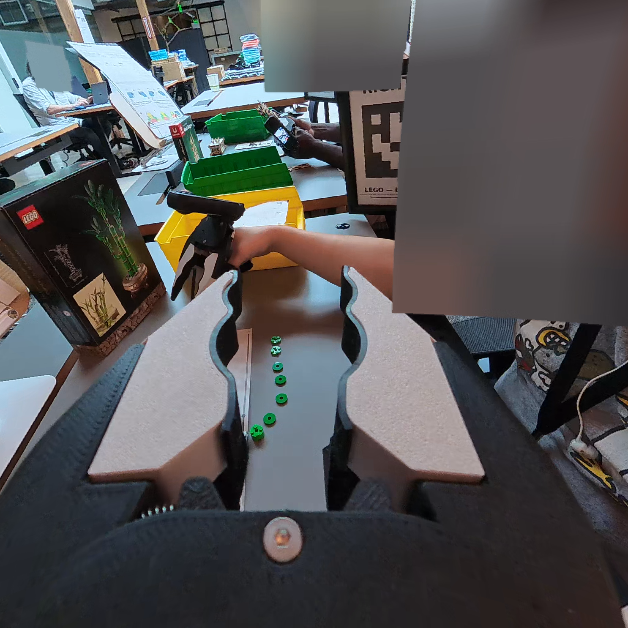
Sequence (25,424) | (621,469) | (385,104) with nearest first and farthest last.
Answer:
(621,469)
(25,424)
(385,104)

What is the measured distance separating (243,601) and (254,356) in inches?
19.13

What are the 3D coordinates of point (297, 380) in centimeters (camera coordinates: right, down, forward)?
(-2.6, 9.1, 48.0)

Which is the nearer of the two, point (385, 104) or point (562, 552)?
point (562, 552)

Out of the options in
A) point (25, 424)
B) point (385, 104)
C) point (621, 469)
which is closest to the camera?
point (621, 469)

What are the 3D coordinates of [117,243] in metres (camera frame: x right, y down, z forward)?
(-0.335, -0.122, 0.549)

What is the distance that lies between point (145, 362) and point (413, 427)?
6.6 centimetres

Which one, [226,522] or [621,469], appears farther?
[621,469]

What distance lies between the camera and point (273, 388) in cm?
47.4

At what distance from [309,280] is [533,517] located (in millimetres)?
624

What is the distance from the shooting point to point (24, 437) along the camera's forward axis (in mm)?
445

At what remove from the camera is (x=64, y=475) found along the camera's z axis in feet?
0.199

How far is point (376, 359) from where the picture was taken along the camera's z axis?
8.9 cm

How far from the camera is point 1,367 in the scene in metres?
0.548

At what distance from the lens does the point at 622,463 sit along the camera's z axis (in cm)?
32.1

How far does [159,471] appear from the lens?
6.3cm

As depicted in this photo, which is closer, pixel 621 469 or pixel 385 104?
pixel 621 469

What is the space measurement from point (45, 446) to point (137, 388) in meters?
0.020

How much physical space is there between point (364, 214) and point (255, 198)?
275 mm

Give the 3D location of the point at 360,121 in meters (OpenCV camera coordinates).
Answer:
(0.093, -0.406, 0.701)

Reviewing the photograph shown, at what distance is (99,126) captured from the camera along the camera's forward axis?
12.662ft

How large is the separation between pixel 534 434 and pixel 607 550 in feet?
0.352

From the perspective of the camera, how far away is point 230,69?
3810 millimetres
